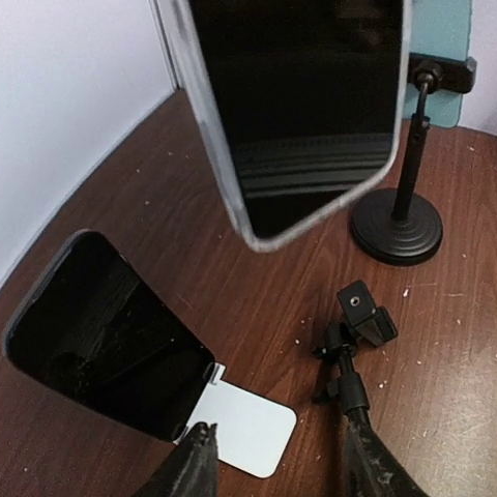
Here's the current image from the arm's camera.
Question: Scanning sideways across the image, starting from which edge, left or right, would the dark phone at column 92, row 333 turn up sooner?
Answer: left

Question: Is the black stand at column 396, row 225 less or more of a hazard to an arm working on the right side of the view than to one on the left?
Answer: more

